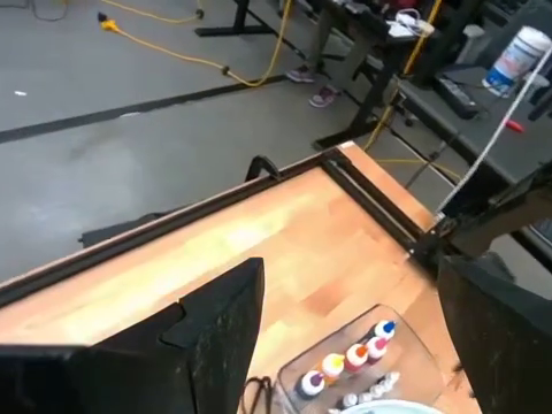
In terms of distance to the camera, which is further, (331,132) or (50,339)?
(331,132)

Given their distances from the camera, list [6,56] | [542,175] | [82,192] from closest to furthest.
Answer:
[542,175]
[82,192]
[6,56]

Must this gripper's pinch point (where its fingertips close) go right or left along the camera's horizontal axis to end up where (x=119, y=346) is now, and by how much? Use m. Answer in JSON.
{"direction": "left", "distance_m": 0.045}

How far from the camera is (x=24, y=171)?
1.680m

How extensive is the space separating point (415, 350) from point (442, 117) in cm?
65.2

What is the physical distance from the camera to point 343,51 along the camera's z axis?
3395 millimetres

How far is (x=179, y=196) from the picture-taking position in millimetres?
1845

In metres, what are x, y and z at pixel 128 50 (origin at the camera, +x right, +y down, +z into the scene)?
(-0.953, -1.019, 2.499)

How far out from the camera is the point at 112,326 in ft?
1.830

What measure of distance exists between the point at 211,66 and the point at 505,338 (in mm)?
2840

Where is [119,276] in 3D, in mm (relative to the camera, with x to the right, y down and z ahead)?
(-247, 110, 608)

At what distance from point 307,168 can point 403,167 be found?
5.921ft

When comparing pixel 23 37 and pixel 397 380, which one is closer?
pixel 397 380

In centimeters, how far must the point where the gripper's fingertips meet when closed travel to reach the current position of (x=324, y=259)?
65.6

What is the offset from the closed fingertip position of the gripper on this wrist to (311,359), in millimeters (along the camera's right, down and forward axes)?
(39, 231, 500)

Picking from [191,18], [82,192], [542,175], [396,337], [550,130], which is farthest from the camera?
[191,18]

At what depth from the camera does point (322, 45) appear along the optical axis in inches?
110.48

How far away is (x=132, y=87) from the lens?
2.262 m

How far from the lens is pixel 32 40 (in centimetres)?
226.0

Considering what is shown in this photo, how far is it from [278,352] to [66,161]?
158.7 centimetres

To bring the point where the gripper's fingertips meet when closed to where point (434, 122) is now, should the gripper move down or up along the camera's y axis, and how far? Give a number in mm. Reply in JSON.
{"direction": "up", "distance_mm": 260}

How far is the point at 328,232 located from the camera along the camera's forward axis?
2.632 feet

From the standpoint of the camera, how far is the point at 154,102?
2238mm

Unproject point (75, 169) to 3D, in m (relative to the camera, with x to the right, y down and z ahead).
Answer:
(-0.909, -0.170, 1.769)

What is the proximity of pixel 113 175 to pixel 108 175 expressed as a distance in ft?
0.064

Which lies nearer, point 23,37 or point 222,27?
point 23,37

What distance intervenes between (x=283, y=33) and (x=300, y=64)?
47.3cm
